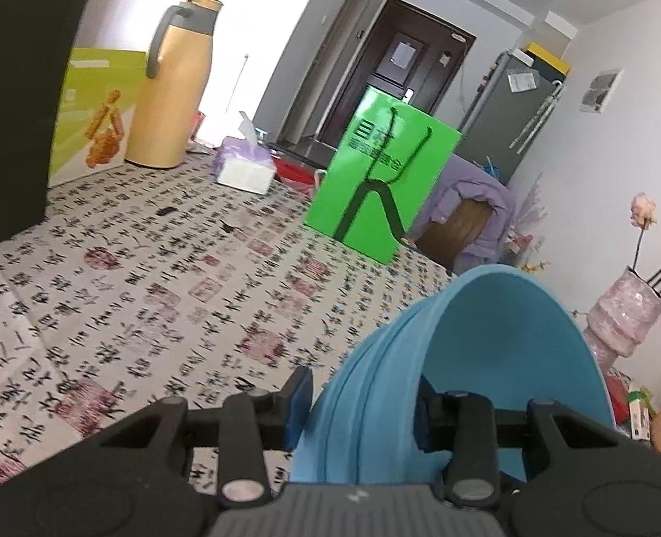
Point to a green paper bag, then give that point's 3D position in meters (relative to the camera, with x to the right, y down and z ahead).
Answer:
[386, 177], at (0.096, -0.158, 0.668)

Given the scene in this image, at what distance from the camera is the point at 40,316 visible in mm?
302

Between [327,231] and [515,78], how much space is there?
2910 mm

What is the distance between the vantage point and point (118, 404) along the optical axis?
278 mm

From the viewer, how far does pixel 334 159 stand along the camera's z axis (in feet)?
2.219

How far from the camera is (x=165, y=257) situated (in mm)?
469

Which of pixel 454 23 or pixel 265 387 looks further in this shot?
pixel 454 23

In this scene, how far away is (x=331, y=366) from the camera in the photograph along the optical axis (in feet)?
1.435

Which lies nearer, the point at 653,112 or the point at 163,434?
the point at 163,434

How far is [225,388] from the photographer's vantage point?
0.347 m

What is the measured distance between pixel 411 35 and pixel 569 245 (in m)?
3.906

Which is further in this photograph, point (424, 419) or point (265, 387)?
point (265, 387)

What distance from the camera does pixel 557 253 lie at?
5.811 feet

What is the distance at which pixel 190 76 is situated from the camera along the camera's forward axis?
1.945 ft

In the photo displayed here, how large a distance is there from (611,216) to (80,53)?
187.7 centimetres

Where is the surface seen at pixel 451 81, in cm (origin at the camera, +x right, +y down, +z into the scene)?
(149.3, -239.5, 443.7)

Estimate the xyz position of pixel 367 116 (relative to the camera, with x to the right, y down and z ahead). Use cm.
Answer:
(5.9, -26.0, 63.5)

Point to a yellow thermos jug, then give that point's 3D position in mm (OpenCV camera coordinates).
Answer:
(173,88), at (-272, -307, 585)

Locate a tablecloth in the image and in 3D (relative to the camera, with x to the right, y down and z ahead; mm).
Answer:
[155, 298], at (-193, 32, 401)

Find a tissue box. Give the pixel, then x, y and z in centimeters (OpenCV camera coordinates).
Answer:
(245, 169), at (-16.1, -18.5, 71.4)

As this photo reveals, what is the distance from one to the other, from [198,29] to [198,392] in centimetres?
57.8
